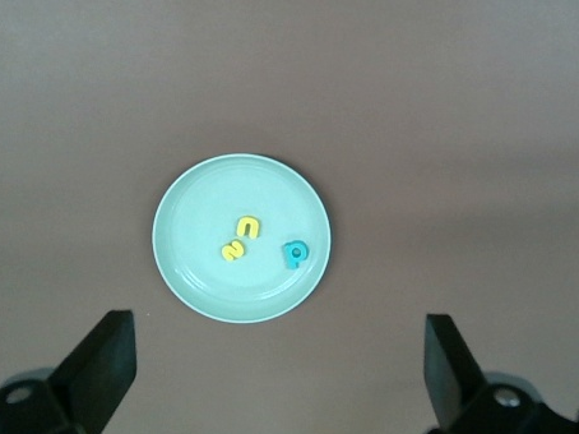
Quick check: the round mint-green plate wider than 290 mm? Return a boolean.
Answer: False
